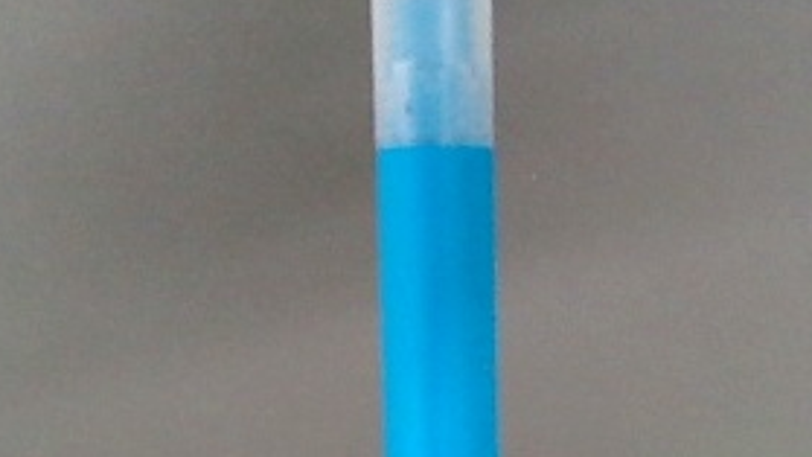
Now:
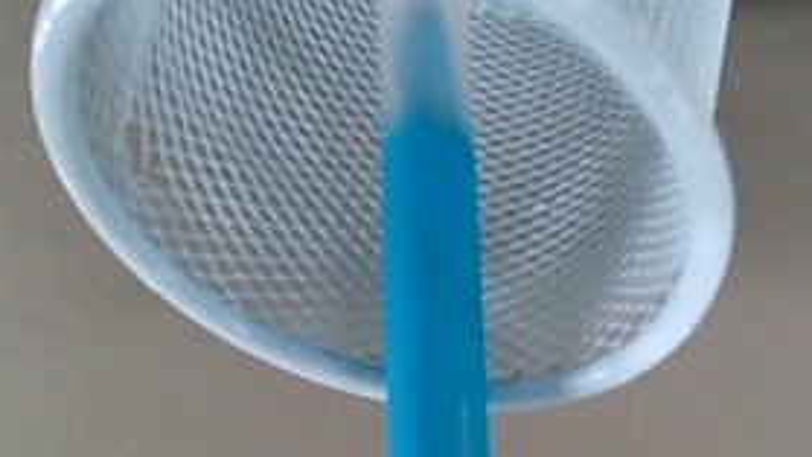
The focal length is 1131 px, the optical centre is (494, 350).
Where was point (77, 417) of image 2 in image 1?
[146, 153]
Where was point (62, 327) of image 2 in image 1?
[145, 32]
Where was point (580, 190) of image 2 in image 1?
out of view
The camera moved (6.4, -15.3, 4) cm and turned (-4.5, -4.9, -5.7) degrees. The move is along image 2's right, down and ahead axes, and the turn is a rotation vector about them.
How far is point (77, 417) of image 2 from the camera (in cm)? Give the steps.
Match in image 1: (146, 153)
Lens distortion: small
With the camera's turn undone = (146, 153) rotated by (4.5, 4.9, 5.7) degrees = (269, 36)
Parallax in y = 36 − 417 = -381 px
Pixels from centre = 36 − 350 = -314 px
Depth = (focal length × move down − pixels from centre × move ahead) ÷ parallax = (1131 × (-15.3) − (-314) × 4) ÷ (-381) = (-17304.3 − (-1256)) ÷ (-381) = -16048.3 ÷ (-381) = 42.1 cm
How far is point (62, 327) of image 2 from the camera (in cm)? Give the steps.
Match in image 1: (145, 32)
Lens distortion: small
With the camera's turn undone = (145, 32) rotated by (4.5, 4.9, 5.7) degrees = (278, -87)
Parallax in y = -87 − 327 = -414 px
Pixels from centre = -87 − 350 = -437 px
Depth = (focal length × move down − pixels from centre × move ahead) ÷ parallax = (1131 × (-15.3) − (-437) × 4) ÷ (-414) = (-17304.3 − (-1748)) ÷ (-414) = -15556.3 ÷ (-414) = 37.6 cm
